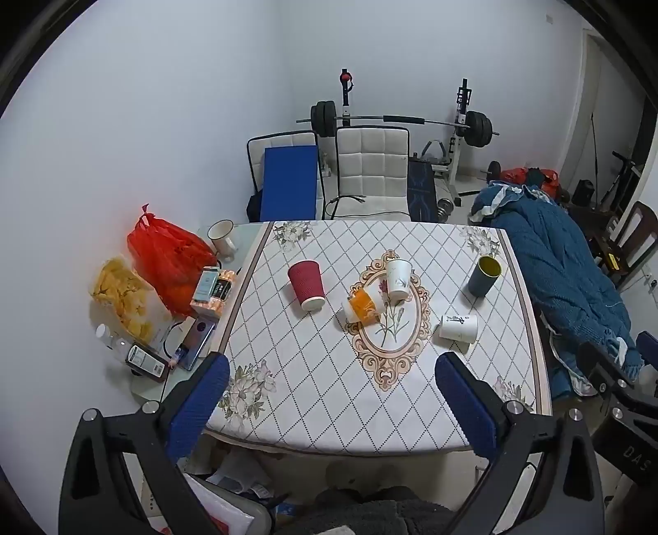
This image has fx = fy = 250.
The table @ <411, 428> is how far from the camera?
0.444 meters.
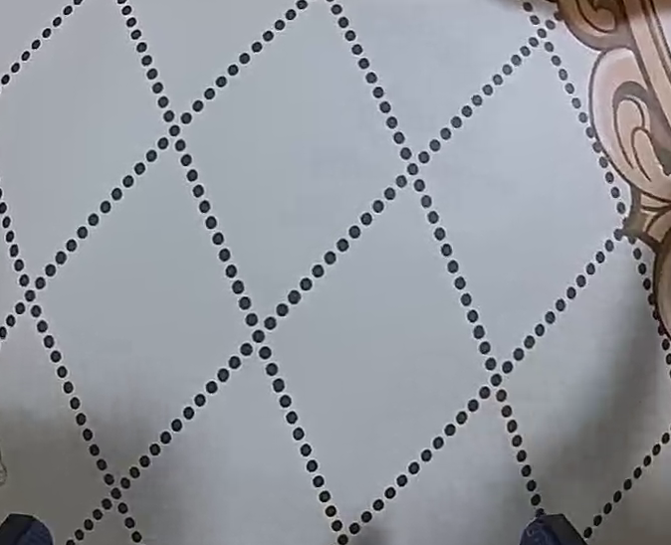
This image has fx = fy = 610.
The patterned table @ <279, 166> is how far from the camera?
0.166 meters.
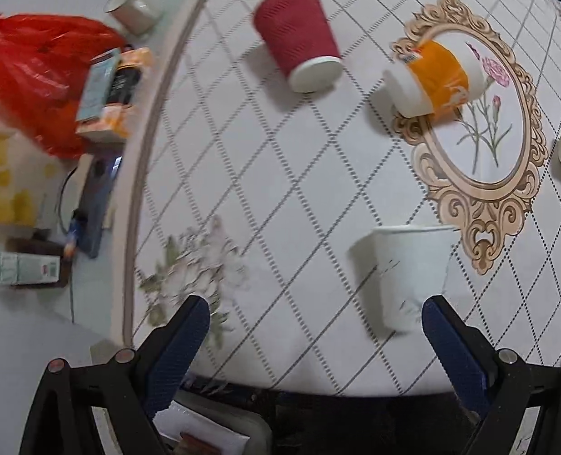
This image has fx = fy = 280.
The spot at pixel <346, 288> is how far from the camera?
0.262 meters.
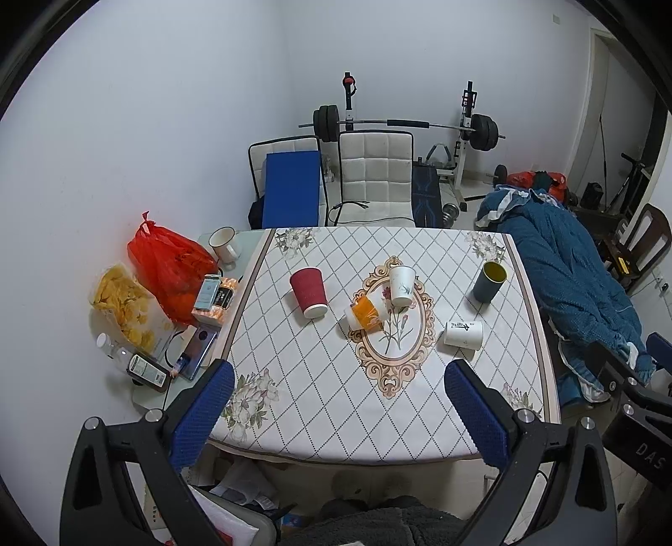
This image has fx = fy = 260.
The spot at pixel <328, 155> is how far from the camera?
2.050 meters.
